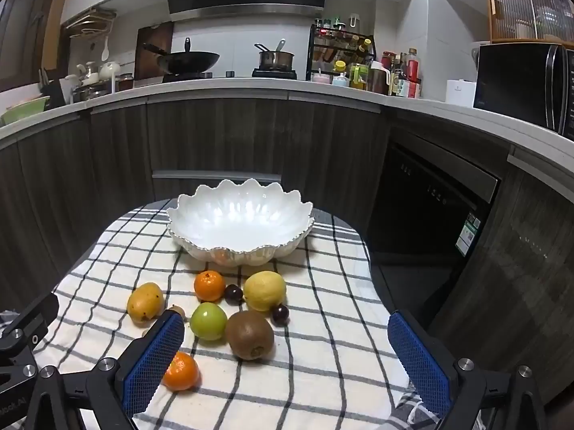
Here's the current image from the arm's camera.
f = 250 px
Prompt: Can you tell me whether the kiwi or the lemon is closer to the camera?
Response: kiwi

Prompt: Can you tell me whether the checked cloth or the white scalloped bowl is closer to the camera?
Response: checked cloth

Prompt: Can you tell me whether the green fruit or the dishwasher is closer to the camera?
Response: green fruit

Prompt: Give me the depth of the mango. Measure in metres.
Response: 0.292

